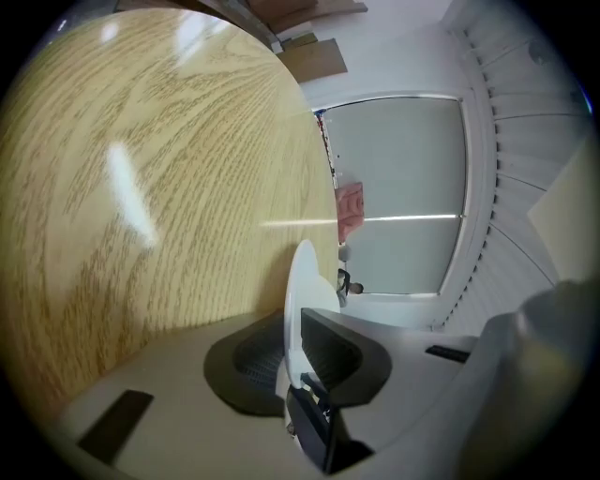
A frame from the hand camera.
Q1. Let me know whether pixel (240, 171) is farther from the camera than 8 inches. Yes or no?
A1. No.

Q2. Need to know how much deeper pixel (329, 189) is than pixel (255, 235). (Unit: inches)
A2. Pixel (329, 189) sits deeper in the scene than pixel (255, 235), by 10.5 inches.

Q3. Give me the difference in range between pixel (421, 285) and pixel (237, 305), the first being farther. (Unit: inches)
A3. The range offset of pixel (421, 285) beyond pixel (237, 305) is 81.3 inches.

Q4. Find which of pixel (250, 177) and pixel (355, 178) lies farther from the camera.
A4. Of the two, pixel (250, 177) and pixel (355, 178), the farther is pixel (355, 178).

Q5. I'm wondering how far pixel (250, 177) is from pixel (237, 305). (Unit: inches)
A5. distance from pixel (237, 305) to pixel (250, 177) is roughly 3.1 inches

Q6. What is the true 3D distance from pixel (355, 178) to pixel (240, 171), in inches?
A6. Pixel (355, 178) and pixel (240, 171) are 81.2 inches apart.

